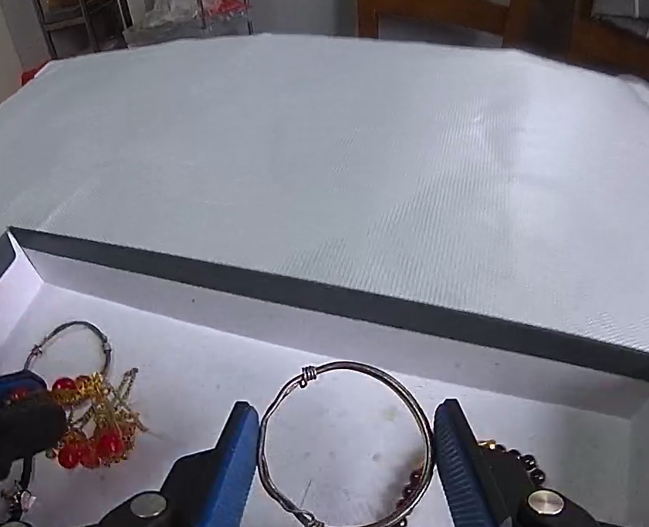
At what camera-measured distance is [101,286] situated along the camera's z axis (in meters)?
0.204

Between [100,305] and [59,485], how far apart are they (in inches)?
3.51

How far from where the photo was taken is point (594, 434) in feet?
0.483

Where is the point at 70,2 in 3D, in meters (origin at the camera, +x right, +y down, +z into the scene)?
(-1.268, -1.325, 1.862)

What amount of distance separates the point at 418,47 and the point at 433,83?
0.256 feet

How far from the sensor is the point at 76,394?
0.420 feet

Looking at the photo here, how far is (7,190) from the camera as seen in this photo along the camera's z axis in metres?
0.302

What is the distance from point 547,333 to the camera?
137 mm

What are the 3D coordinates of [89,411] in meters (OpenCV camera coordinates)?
(-0.073, 0.044, 0.129)

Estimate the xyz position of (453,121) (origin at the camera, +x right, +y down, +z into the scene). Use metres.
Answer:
(0.085, -0.096, 0.299)

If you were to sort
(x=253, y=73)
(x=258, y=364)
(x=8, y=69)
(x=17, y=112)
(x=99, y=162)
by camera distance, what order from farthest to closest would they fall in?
(x=8, y=69), (x=17, y=112), (x=253, y=73), (x=99, y=162), (x=258, y=364)

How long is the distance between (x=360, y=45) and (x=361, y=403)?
34.4 cm

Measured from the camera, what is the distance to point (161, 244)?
0.240m

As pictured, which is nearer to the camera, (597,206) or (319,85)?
(597,206)

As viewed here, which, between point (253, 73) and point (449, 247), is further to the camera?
point (253, 73)

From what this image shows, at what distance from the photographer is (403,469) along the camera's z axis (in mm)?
148

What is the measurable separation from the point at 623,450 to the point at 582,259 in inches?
3.97

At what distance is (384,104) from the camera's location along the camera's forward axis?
1.051 ft

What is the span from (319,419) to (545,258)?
0.437 ft

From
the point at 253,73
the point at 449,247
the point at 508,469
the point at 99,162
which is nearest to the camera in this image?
the point at 508,469

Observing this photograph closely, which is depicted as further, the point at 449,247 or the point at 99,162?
the point at 99,162

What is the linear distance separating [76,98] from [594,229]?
44.5cm

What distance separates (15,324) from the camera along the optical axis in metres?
0.208
